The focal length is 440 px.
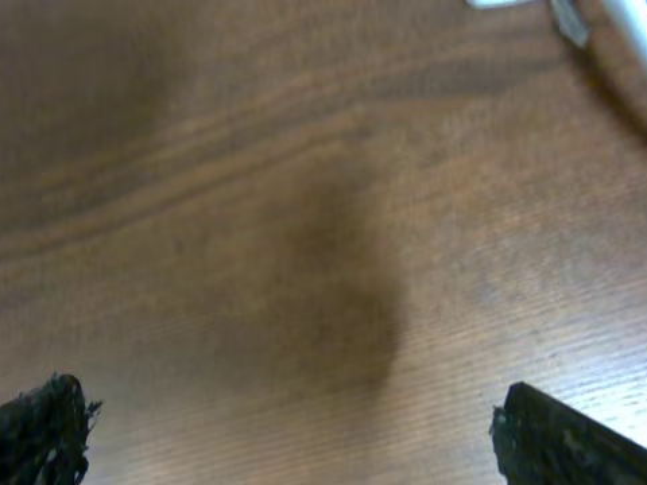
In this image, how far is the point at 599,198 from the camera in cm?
13.5

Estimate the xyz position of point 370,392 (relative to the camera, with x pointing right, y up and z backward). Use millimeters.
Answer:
(14, -47, -137)

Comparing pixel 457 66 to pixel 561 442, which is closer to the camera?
pixel 561 442

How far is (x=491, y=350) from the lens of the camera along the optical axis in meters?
0.14

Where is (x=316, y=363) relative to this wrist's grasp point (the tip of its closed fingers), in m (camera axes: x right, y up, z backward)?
(0.004, -0.004, -0.044)

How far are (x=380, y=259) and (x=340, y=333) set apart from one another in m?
0.03

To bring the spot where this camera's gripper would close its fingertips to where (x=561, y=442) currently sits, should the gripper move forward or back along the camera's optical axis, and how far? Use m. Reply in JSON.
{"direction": "back", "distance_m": 0.018}

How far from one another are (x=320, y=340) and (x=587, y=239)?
8.6 cm

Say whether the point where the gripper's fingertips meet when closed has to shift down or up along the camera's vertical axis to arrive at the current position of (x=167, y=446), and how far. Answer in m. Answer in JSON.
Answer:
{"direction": "down", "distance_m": 0.033}

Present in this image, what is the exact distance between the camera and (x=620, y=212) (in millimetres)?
135

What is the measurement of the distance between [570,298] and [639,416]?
0.04m

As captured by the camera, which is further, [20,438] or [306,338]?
[306,338]

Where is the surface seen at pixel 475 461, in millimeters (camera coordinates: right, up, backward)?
(45, -66, -134)

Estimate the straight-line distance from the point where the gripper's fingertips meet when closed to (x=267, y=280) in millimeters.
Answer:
53

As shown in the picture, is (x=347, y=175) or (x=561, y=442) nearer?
(x=561, y=442)

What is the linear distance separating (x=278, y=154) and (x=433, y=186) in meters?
0.05

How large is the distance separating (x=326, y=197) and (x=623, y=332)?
0.10 meters

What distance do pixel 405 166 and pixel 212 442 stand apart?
0.11m

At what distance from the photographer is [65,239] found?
14.7 centimetres

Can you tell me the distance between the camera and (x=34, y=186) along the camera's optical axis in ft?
0.49

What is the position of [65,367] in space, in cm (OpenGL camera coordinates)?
(-8.9, -4.3, -14.5)

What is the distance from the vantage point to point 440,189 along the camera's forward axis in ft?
0.46

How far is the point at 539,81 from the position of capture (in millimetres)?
138

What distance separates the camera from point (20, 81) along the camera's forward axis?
0.500 ft

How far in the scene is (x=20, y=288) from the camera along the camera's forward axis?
0.15m
